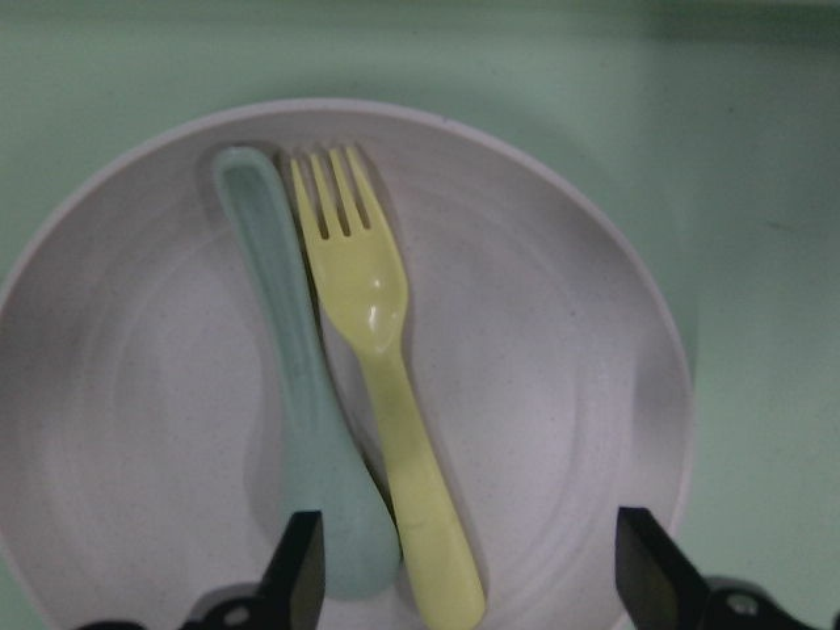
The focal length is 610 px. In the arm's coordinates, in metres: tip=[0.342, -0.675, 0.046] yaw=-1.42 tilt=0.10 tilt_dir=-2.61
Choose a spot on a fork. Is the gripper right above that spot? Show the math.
Fork: at (351, 250)
Where the gripper would land: (456, 475)
Gap right in the image ≈ -0.030 m
Gap up in the image ≈ 0.074 m
Image right, in the arm's axes = (cos(yaw), sin(yaw)) = (cos(-1.42), sin(-1.42)) = (0.150, -0.989)
Image up, in the arm's axes = (-sin(yaw), cos(yaw)) = (0.989, 0.150)
Move = gap right × image right + gap up × image up = -0.030 × (0.150, -0.989) + 0.074 × (0.989, 0.150) = (0.069, 0.041) m
Goal = tip + move = (0.342, -0.675) + (0.069, 0.041) = (0.411, -0.634) m
Distance to move = √(0.069² + 0.041²) = 0.080 m
Lined up (within 0.02 m)? 0.080 ≥ 0.02, so no
